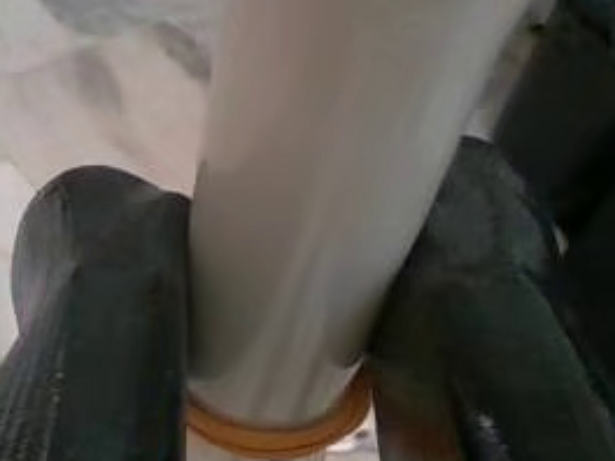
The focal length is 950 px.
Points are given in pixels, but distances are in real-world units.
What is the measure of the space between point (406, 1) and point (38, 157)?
1.175 metres

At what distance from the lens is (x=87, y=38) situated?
1387mm

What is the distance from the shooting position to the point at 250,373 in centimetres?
9.2

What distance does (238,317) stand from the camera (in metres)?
0.086

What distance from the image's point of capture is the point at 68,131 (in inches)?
48.49

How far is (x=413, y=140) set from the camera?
0.073 metres

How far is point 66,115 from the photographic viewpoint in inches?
49.33

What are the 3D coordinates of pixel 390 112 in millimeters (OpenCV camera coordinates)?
(6, -9, 70)

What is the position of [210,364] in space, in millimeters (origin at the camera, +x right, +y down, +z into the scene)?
(-10, 13, 92)

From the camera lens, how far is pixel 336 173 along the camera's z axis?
0.240 ft

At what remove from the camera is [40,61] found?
51.62 inches

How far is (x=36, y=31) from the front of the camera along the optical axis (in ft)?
4.440

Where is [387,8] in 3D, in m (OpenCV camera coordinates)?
(0.005, -0.015, 0.063)
